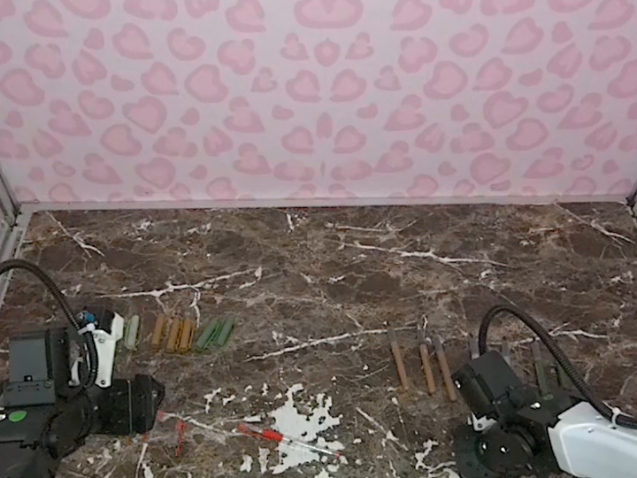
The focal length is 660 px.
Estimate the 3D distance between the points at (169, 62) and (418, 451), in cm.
69.7
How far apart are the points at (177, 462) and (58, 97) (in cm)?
62.1
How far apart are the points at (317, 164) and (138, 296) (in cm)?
39.7
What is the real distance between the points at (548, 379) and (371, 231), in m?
0.387
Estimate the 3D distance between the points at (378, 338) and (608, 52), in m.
0.576
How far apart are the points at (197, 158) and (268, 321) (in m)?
0.335
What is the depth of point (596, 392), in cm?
98.7
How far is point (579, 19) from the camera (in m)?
0.993
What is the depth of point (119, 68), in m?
1.058
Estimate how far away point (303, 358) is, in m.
1.026
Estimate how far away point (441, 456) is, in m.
0.921
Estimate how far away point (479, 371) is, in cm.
73.4
